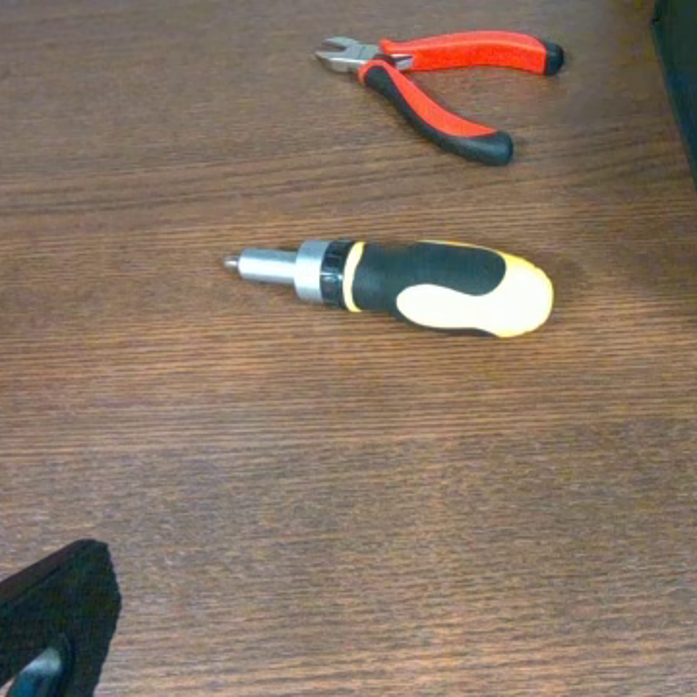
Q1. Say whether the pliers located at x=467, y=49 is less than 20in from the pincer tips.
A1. yes

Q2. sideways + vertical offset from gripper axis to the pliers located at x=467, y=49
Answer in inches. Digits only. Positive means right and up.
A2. (0.9, 2.7)

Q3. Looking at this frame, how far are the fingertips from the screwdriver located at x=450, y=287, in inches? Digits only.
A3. 4.5

